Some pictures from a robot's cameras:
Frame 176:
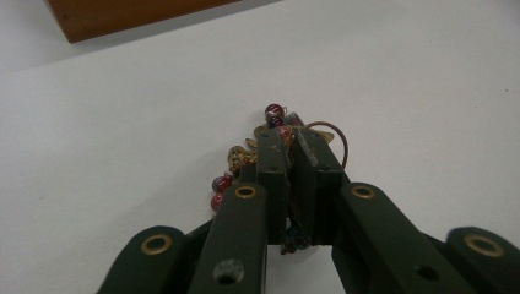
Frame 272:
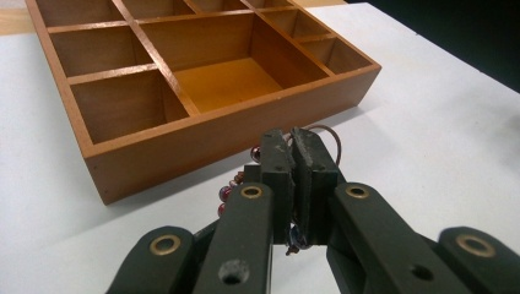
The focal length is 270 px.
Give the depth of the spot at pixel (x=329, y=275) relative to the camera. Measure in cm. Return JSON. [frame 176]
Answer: {"estimate_cm": 10.4}
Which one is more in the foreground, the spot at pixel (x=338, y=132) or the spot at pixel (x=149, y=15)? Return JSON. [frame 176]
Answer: {"estimate": "spot at pixel (x=338, y=132)"}
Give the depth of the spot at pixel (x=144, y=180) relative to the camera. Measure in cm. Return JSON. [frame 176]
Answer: {"estimate_cm": 11.3}
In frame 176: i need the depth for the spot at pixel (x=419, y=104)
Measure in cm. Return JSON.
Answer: {"estimate_cm": 16.7}
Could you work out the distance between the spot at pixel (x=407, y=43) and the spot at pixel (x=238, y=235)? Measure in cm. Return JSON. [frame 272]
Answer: {"estimate_cm": 50.7}
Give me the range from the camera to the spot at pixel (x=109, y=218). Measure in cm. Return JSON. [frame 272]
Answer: {"estimate_cm": 16.6}
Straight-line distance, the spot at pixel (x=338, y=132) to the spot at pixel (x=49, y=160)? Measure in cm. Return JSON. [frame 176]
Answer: {"estimate_cm": 13.6}
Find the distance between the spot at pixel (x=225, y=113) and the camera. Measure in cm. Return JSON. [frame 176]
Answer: {"estimate_cm": 14.0}
